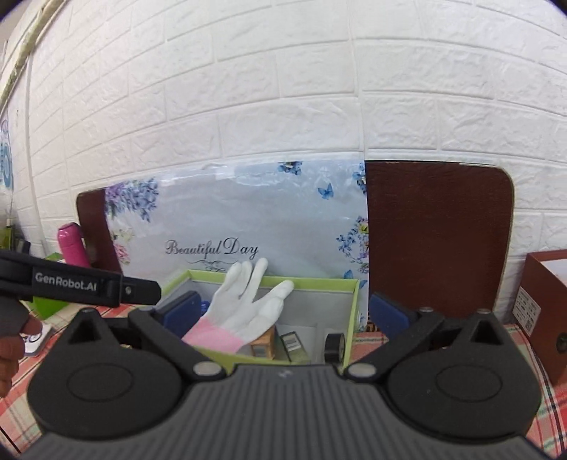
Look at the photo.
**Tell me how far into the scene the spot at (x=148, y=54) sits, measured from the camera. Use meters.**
0.348 meters

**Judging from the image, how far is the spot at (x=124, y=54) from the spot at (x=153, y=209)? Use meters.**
0.327 meters

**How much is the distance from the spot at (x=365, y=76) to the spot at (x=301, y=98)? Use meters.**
0.090 meters

